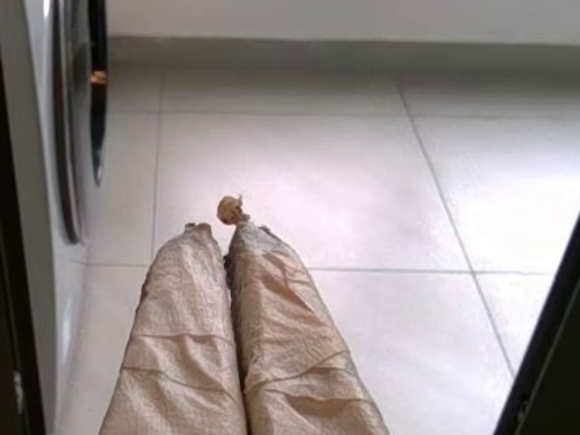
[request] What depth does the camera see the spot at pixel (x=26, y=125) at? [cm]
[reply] 89.3 centimeters
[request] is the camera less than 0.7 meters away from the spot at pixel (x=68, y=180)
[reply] no
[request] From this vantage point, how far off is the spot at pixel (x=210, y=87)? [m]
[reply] 2.290 meters
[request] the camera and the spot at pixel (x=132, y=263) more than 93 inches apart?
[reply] no
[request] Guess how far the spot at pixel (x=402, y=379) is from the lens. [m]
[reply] 1.447 meters
